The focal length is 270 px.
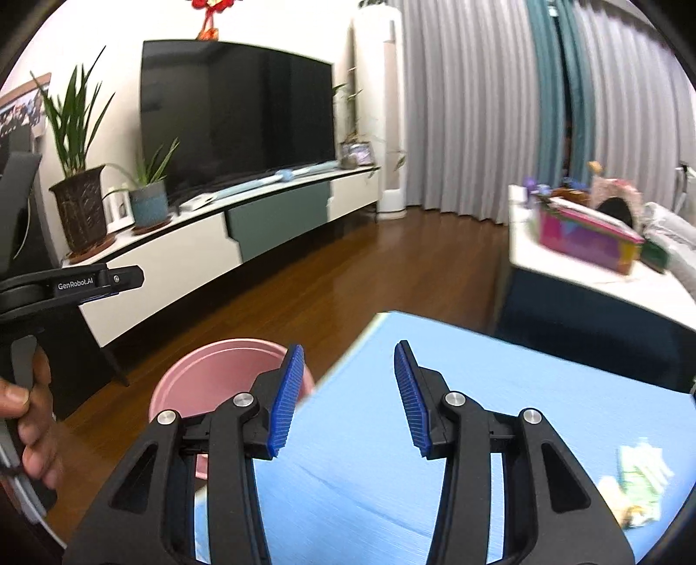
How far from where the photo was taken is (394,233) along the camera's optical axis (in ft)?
5.476

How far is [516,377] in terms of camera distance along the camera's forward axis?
0.932ft

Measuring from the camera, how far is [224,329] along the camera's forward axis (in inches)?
34.40

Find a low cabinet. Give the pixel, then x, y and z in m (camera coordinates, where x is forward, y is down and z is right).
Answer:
(566,278), at (0.311, -0.010, 0.336)

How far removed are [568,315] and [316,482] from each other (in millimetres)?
430

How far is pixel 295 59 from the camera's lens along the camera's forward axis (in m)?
0.963

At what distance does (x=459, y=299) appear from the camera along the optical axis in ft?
3.310

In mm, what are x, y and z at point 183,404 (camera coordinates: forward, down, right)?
(350, 198, -272)

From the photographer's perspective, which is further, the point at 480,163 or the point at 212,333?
the point at 480,163

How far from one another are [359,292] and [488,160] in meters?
1.599

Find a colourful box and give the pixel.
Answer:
(583, 239)

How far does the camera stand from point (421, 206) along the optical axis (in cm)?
225.1

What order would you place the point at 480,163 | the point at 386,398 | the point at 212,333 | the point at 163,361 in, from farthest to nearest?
the point at 480,163 > the point at 212,333 > the point at 163,361 > the point at 386,398

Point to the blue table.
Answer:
[479,391]

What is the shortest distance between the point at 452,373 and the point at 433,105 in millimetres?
2197

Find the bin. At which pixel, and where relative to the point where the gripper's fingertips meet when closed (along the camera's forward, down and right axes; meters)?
(205, 370), offset (0.269, 0.110, -0.247)

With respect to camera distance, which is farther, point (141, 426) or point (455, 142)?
point (455, 142)

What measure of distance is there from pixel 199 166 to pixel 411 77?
188.4cm

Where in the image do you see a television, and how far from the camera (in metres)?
(235,113), 0.854 metres

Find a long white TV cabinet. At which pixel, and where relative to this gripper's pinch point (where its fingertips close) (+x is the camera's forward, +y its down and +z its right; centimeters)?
(174, 270), offset (56.4, -8.3, -53.0)

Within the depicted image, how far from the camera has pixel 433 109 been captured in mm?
1751

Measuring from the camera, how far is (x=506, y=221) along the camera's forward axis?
1.847m

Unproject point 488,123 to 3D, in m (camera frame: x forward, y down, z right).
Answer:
(1.581, -1.252, 1.090)
